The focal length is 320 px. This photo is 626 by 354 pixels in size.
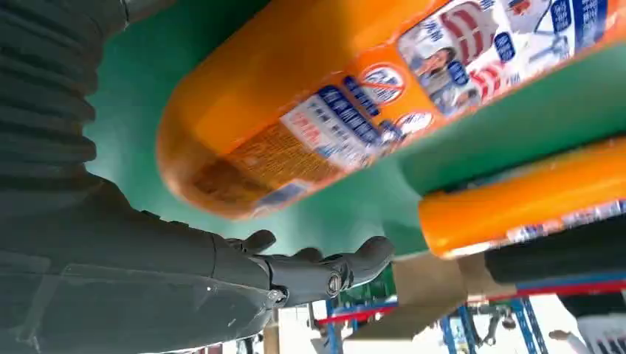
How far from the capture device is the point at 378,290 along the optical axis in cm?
298.1

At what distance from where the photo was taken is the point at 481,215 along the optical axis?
0.325 metres

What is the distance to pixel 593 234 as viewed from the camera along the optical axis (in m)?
0.527

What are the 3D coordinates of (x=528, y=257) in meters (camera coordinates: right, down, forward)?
(0.392, 0.143, 0.576)

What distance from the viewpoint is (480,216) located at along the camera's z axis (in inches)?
12.85

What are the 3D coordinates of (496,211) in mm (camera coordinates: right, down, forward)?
(183, 32, 317)

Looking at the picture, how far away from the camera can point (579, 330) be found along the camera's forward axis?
6.786 feet

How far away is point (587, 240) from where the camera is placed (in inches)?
20.83

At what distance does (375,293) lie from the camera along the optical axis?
9.852ft

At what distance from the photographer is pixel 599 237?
0.523 meters

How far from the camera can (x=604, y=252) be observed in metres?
0.516

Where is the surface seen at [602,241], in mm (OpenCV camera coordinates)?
(475, 102, 519)

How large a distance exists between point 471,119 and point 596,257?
1.559 feet
